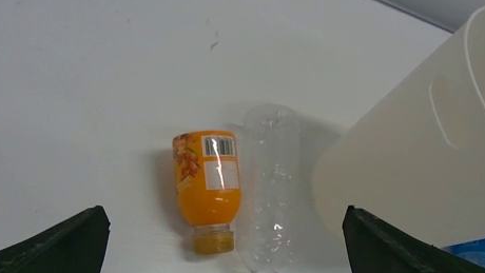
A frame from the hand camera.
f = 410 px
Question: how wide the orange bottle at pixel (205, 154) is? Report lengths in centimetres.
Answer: 6

